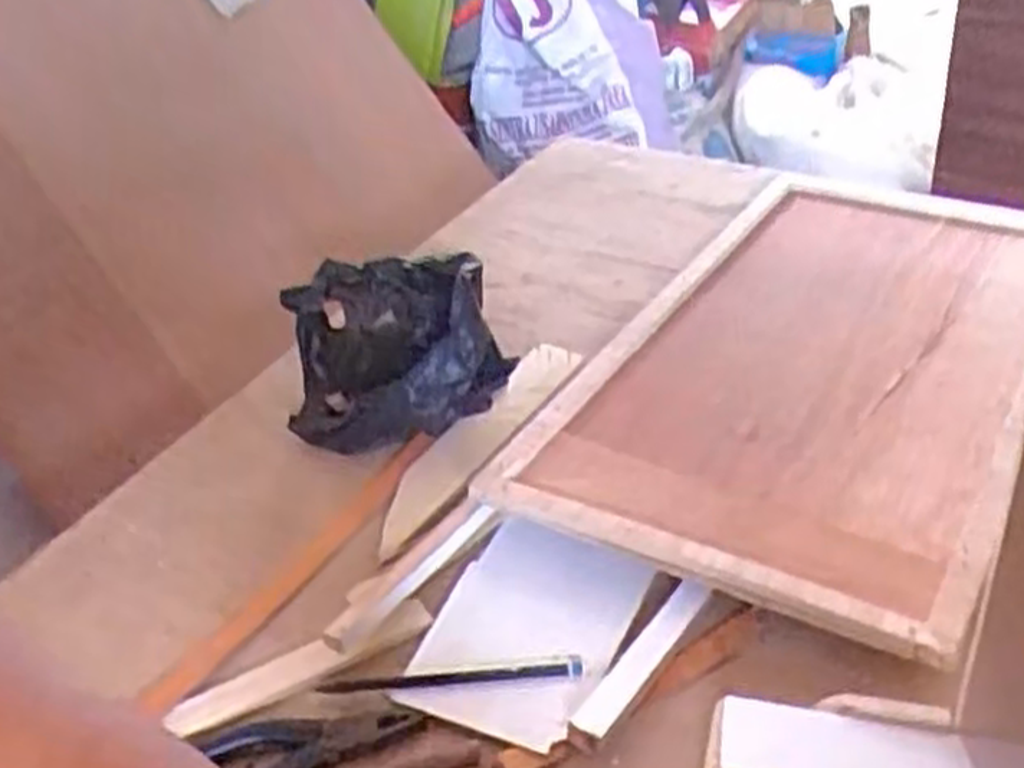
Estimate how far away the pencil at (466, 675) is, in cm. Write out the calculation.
Edges: (319, 685), (584, 667)
Physical span across the view ≈ 16.9 cm
Span in the image = √((584 − 319)² + (685 − 667)²) = 266 px
Focal length ≈ 1070 px
Depth = focal length × physical span / span in the image = 1070 × 16.9 / 266 = 68.0 cm
